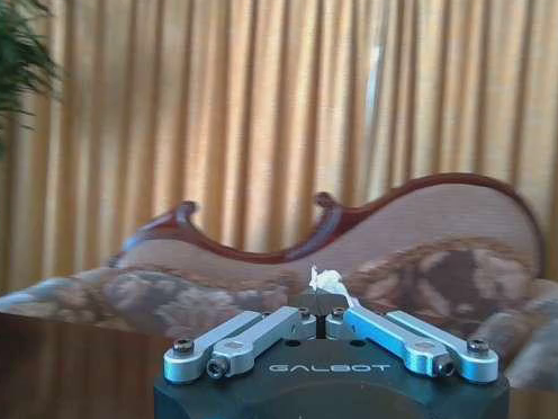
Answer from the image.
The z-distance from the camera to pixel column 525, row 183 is 206.5 cm.
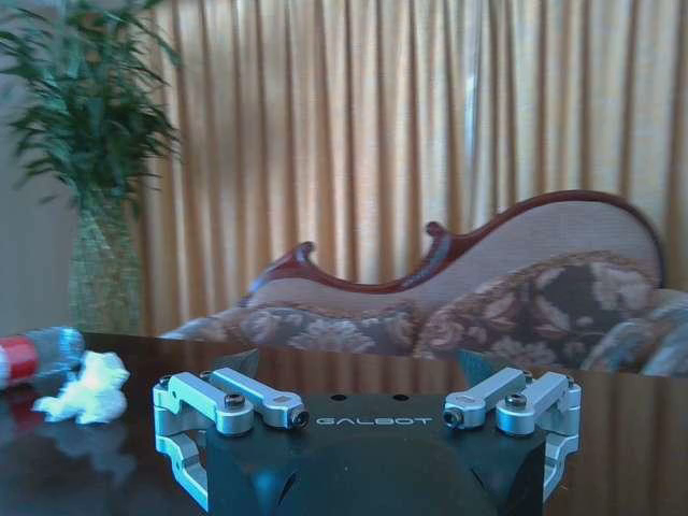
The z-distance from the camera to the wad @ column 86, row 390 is 41.6 cm.
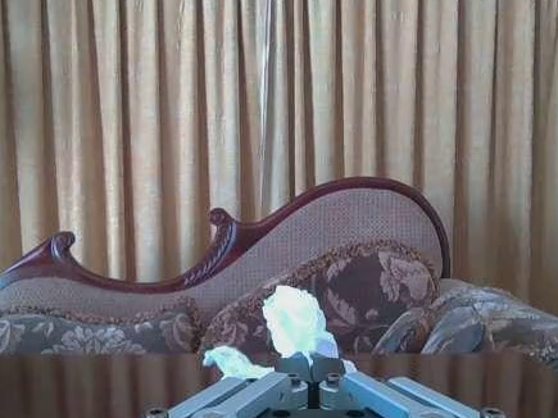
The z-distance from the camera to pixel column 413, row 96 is 234.2 cm.
